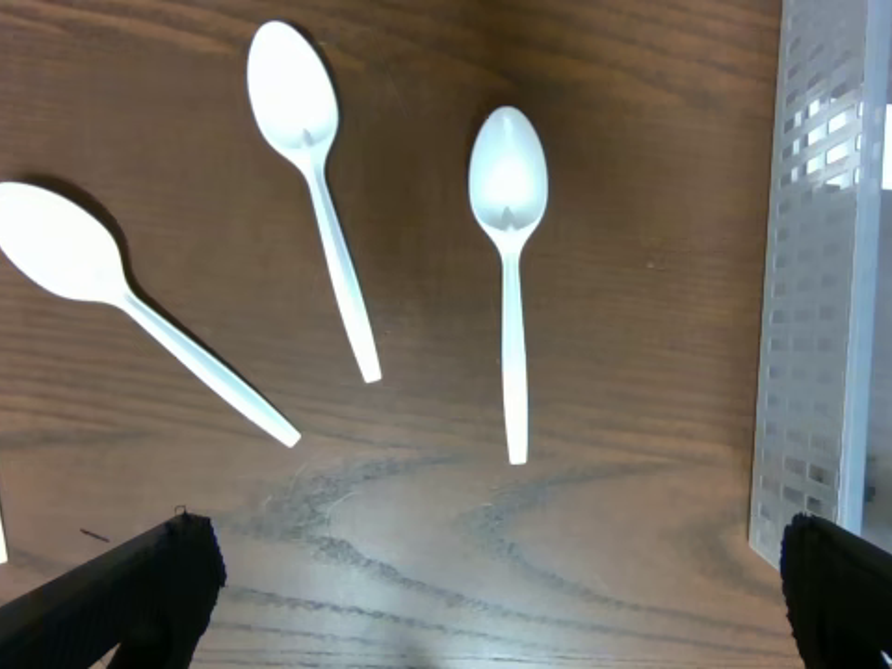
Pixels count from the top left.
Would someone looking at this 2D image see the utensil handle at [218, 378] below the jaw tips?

No.

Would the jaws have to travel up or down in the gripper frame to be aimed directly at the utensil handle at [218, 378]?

Shift down.

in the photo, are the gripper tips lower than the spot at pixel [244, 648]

No.

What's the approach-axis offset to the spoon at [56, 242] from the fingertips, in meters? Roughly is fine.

0.19 m along the approach axis.

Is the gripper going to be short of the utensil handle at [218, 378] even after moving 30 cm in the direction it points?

No

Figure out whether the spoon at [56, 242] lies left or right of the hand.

My answer: left.

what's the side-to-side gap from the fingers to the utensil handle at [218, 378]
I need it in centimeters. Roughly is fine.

It comes to 13 cm to the left.

